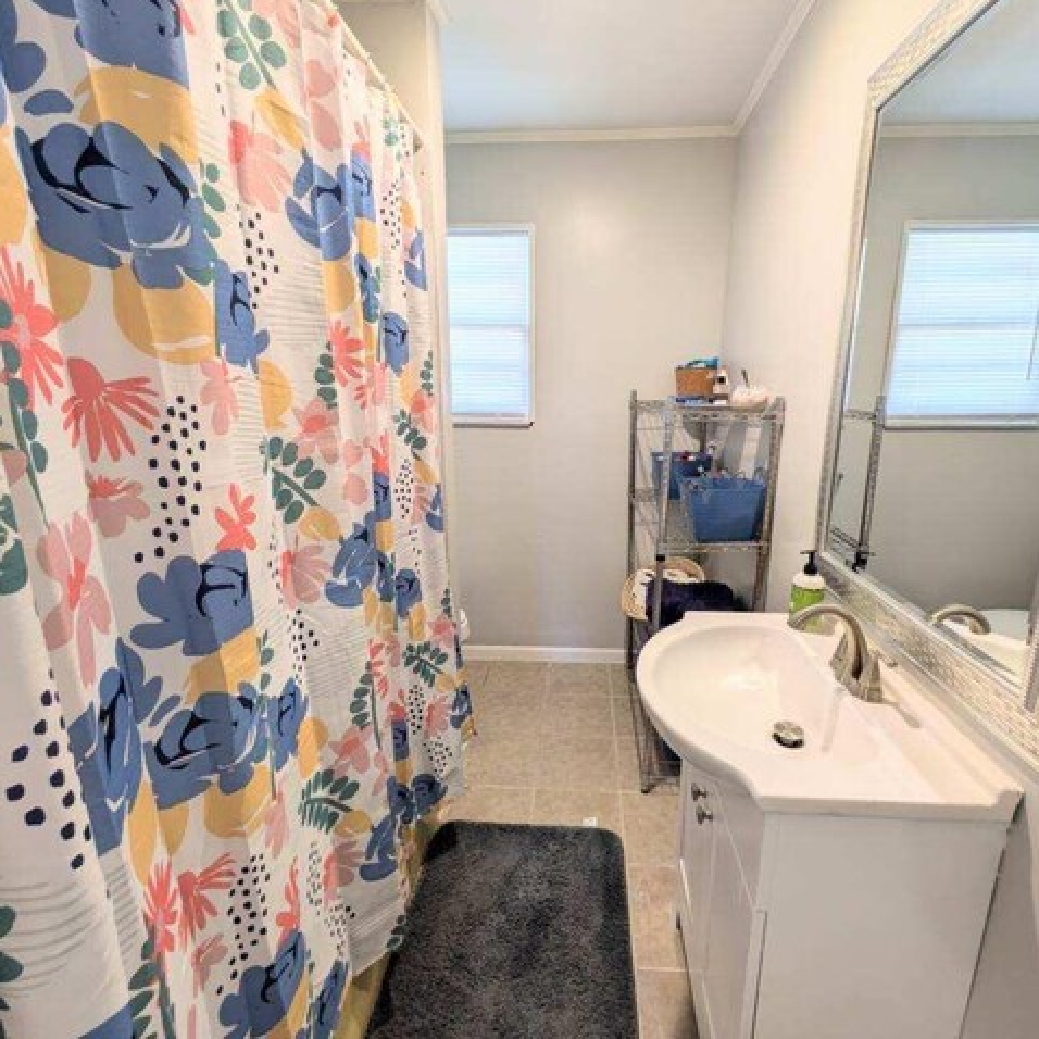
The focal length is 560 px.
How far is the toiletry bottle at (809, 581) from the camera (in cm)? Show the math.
Edge pixels: (812, 549), (806, 608)
Real size: about 13.7 cm
Size in the image = sqrt((812 - 806)^2 + (608 - 549)^2) = 59 px
Depth = focal length * real size / size in the image = 560 * 13.7 / 59 = 130.0 cm
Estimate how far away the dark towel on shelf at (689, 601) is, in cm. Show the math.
Edge pixels: (648, 617), (740, 597)
Real size: about 36.5 cm
Size in the image = sqrt((740 - 648)^2 + (617 - 597)^2) = 94 px
Depth = focal length * real size / size in the image = 560 * 36.5 / 94 = 217.4 cm
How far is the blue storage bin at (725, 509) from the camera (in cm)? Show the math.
Edge pixels: (684, 507), (765, 507)
Real size: about 27.2 cm
Size in the image = 765 - 684 = 81 px
Depth = focal length * real size / size in the image = 560 * 27.2 / 81 = 188.0 cm
